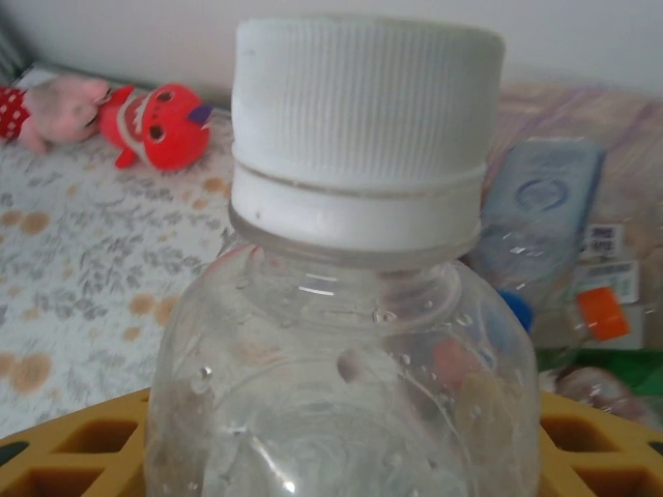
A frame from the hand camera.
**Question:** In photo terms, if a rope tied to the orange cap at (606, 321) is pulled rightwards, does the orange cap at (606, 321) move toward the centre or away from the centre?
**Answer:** away from the centre

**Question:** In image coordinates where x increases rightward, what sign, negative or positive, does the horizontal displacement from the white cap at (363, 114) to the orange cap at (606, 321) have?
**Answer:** positive

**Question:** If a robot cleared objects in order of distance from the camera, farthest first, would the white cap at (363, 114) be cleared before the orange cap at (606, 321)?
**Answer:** no

